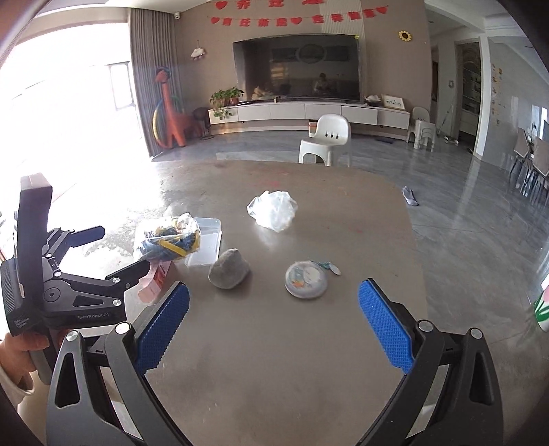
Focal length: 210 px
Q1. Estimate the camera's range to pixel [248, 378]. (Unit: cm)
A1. ~17.4 cm

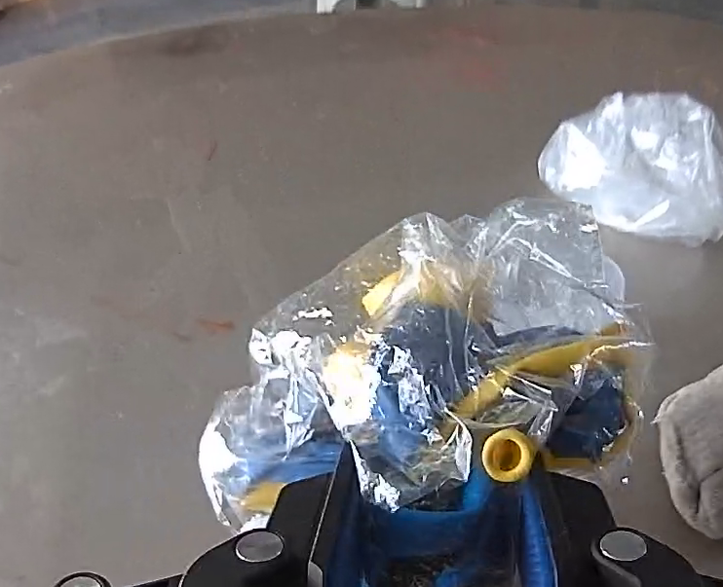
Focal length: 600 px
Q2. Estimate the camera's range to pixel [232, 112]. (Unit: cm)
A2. ~35.7 cm

